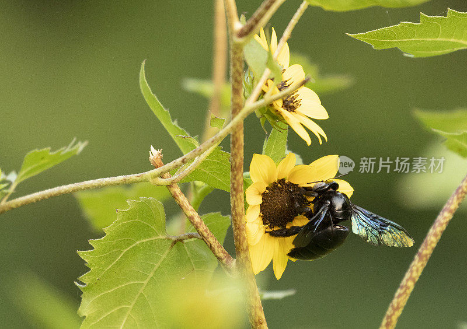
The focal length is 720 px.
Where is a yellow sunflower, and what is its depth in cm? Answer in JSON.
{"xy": [281, 204], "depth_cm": 20.7}
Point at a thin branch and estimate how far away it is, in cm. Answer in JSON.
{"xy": [194, 216], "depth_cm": 18.5}
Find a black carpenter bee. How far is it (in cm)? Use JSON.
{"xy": [330, 228], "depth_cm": 21.4}
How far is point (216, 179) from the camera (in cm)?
20.2
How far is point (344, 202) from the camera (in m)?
0.23
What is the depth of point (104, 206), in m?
0.28
